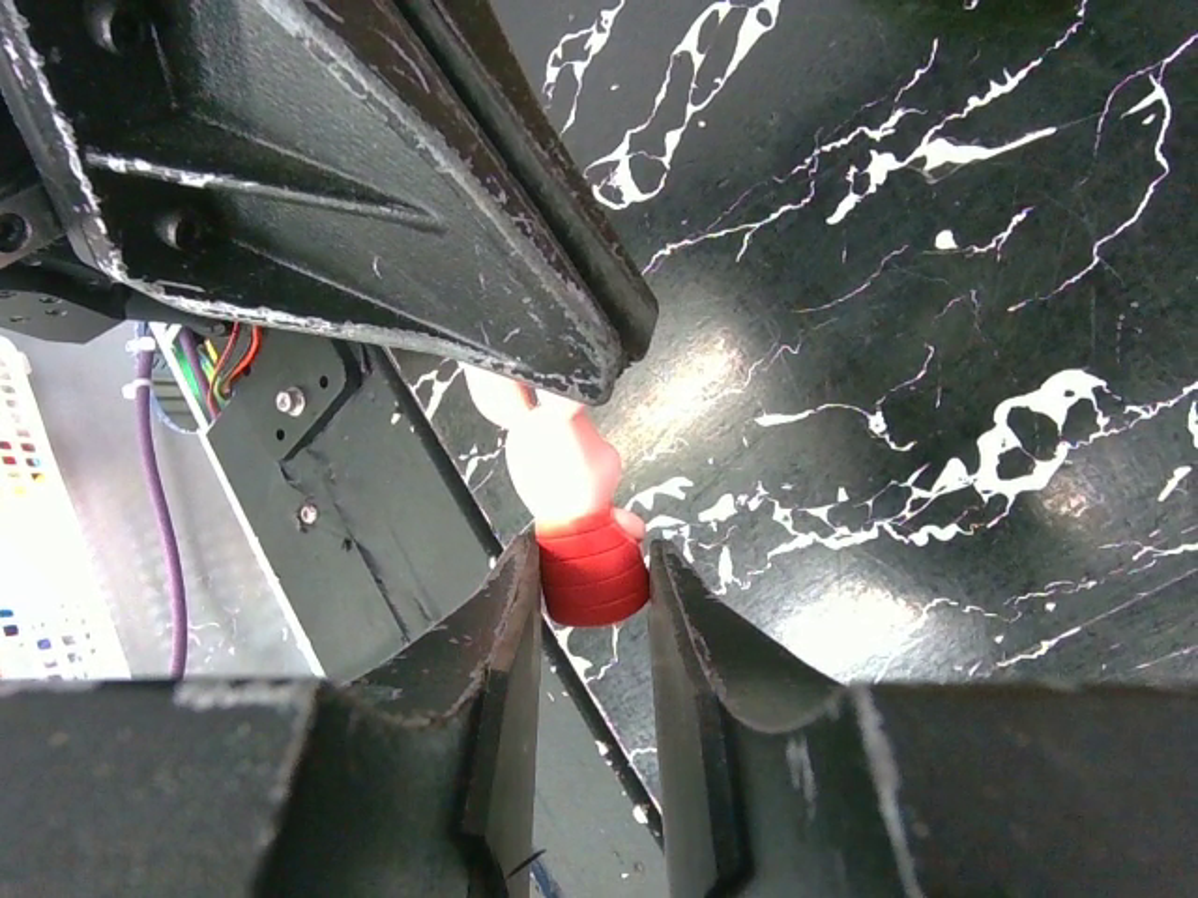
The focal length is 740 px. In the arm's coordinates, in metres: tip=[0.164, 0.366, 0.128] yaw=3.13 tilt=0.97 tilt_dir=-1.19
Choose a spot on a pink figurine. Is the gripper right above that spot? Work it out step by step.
Pink figurine: at (564, 466)
Spot straight below the gripper: (597, 552)
Gap right in the picture ≈ 0.004 m
Gap up in the picture ≈ 0.017 m
Picture right, in the arm's axes = (cos(yaw), sin(yaw)) = (cos(3.13), sin(3.13)) = (-1.000, 0.012)
Picture up, in the arm's axes = (-sin(yaw), cos(yaw)) = (-0.012, -1.000)
Move = gap right · picture right + gap up · picture up = 0.004 · (-1.000, 0.012) + 0.017 · (-0.012, -1.000) = (-0.004, -0.017) m
Target = tip + move = (0.164, 0.366) + (-0.004, -0.017) = (0.160, 0.349) m
Distance to move = √((-0.004)² + (-0.017)²) = 0.017 m
Lined up (within 0.02 m)? 0.017 < 0.02, so yes
